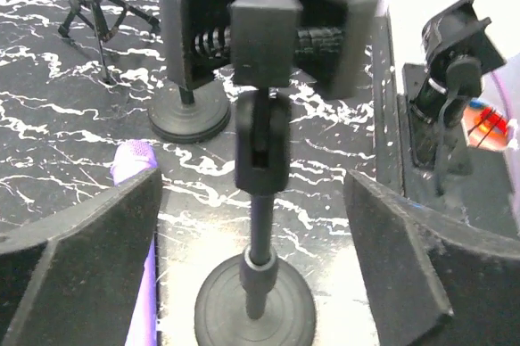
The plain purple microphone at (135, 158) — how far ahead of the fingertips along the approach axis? 0.133 m.
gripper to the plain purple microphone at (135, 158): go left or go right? Left.
